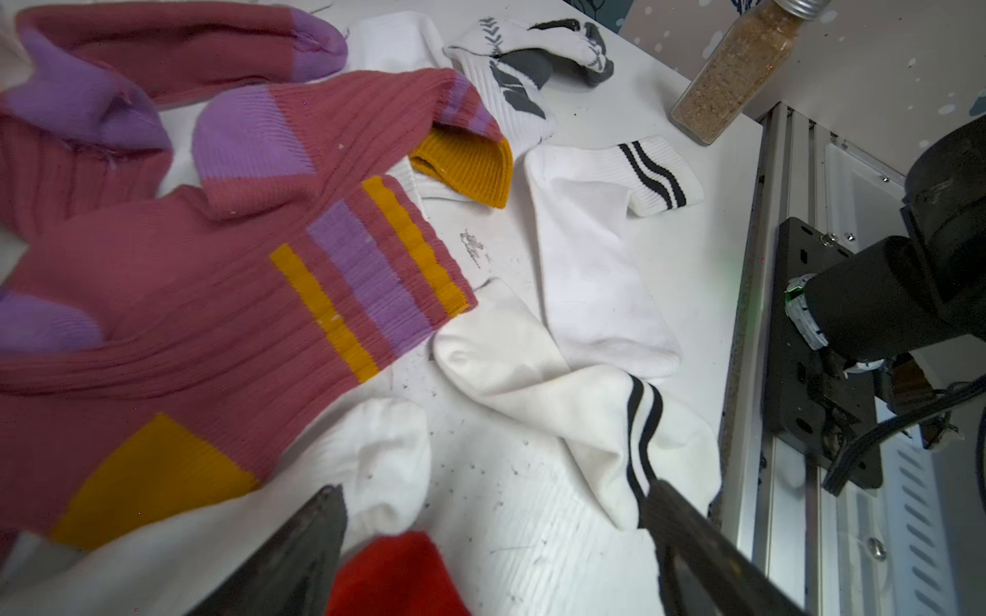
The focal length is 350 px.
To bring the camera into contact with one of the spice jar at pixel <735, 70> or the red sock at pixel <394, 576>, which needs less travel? The red sock
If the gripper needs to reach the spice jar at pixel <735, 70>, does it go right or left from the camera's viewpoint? Right
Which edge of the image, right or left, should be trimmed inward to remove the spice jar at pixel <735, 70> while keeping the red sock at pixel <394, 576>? Right
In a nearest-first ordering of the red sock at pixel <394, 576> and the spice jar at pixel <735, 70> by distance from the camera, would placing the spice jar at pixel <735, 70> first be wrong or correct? Wrong
